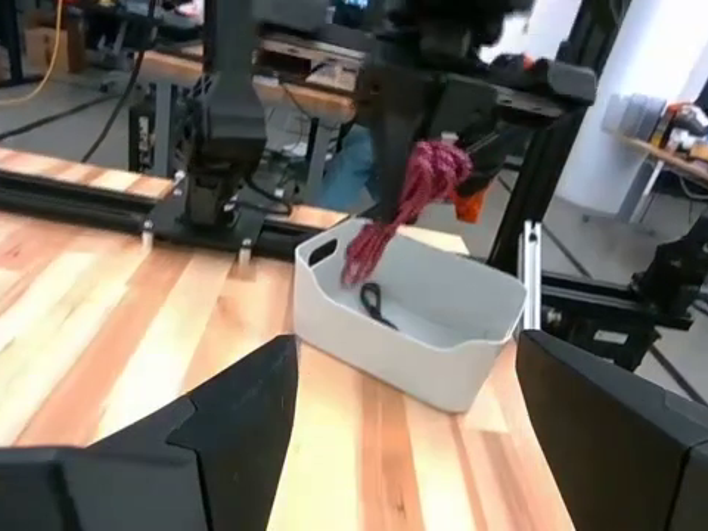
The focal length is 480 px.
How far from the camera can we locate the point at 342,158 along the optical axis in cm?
232.4

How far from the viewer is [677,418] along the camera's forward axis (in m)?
0.063

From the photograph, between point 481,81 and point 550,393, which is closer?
point 550,393

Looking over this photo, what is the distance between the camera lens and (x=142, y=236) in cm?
54.4

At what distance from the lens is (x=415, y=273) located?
504 mm

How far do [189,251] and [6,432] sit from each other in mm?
273

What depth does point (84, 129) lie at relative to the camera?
3264 millimetres

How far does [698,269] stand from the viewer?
57.9 cm

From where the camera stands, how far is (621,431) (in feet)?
0.224

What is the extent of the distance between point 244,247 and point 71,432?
272 millimetres

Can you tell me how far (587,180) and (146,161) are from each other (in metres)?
3.353

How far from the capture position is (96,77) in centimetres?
415.5

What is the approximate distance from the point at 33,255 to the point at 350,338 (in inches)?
12.77

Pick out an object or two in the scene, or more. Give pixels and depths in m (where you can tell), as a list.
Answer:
- black cable (376, 304)
- coil (429, 173): 0.236 m
- white bin (418, 347): 0.373 m

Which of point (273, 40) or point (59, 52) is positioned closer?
point (273, 40)

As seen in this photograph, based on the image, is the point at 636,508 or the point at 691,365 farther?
the point at 691,365

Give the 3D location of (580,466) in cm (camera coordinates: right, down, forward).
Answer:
(3.9, 3.4, 8.0)

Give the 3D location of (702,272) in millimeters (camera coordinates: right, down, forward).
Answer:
(435, 8, 581)
